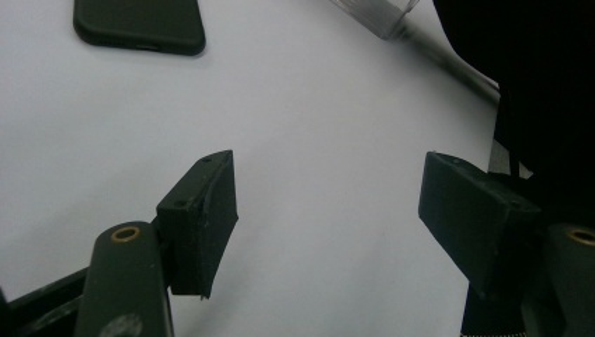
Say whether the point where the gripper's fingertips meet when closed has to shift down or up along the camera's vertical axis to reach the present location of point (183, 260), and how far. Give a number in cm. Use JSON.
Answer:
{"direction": "down", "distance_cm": 1.9}

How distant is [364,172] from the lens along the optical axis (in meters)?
0.22

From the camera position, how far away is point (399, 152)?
0.816ft

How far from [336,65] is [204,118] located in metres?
0.14

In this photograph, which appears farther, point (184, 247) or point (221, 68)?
point (221, 68)

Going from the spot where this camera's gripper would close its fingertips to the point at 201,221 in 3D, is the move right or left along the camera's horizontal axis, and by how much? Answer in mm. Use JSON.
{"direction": "left", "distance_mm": 33}

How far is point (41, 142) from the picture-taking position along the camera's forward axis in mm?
146

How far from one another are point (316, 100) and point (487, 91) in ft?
0.85

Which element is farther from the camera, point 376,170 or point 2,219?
point 376,170

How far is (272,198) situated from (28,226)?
0.370 feet

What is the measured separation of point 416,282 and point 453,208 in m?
0.12

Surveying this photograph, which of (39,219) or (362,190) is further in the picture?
(362,190)

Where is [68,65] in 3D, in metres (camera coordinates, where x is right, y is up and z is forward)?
(-0.131, 0.059, 0.173)

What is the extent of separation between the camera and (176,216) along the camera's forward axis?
0.07 m

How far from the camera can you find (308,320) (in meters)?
0.15

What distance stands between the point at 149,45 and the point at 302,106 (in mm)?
111

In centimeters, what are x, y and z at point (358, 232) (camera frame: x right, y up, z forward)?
(3.8, -4.0, 19.2)

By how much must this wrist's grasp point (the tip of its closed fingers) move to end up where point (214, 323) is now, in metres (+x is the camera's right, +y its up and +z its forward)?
(-0.047, -0.068, 0.025)

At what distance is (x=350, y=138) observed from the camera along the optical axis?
234 mm

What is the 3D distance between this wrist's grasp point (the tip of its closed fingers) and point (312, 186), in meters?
0.09

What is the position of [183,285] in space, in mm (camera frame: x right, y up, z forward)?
(-27, -28, 73)

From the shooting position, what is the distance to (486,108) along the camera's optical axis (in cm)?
34.7

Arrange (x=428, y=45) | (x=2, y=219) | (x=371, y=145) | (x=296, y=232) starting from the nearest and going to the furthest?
(x=2, y=219) < (x=296, y=232) < (x=371, y=145) < (x=428, y=45)

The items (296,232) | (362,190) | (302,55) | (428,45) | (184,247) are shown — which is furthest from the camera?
(428,45)

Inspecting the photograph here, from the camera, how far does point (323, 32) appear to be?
0.29 metres

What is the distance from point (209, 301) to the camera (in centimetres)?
14.0

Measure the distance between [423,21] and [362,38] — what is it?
139 millimetres
